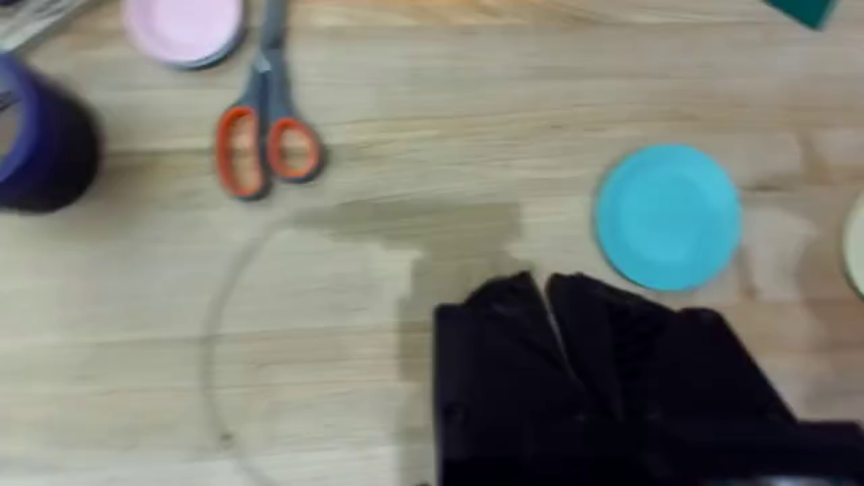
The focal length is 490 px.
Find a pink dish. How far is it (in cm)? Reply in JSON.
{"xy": [185, 27], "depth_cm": 36.5}
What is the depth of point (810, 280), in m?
0.397
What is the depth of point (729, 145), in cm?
39.6
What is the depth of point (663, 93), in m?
0.394
